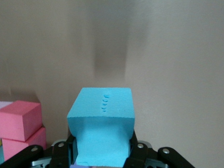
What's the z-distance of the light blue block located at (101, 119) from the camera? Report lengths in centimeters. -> 11.7
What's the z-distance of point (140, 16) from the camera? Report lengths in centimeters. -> 25.0
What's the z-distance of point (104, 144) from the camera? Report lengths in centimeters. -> 12.8
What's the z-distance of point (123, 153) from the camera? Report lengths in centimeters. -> 13.2
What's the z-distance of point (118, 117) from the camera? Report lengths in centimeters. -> 11.5
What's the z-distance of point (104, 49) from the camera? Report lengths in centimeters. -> 27.3
